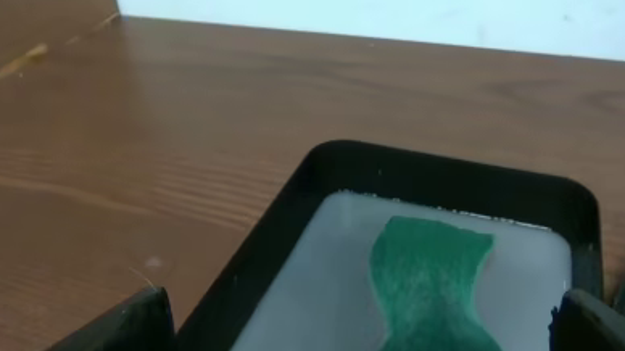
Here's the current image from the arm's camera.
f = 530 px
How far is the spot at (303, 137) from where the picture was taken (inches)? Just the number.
18.0

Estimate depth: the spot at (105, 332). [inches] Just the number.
3.5

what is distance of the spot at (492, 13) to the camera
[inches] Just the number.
21.8

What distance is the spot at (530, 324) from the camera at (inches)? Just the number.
11.2

